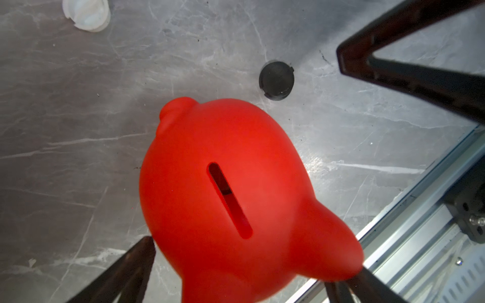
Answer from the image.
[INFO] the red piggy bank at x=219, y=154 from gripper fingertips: 5.5 cm
